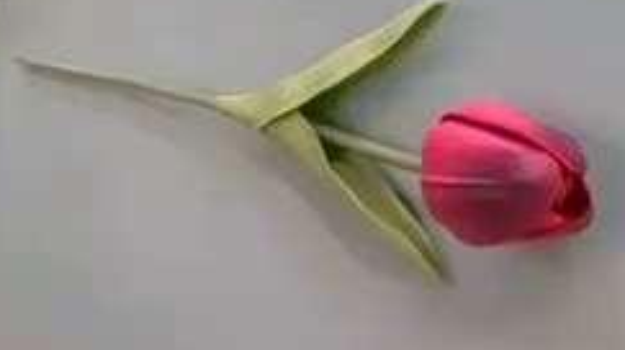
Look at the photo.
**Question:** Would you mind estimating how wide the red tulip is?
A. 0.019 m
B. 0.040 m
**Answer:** B. 0.040 m

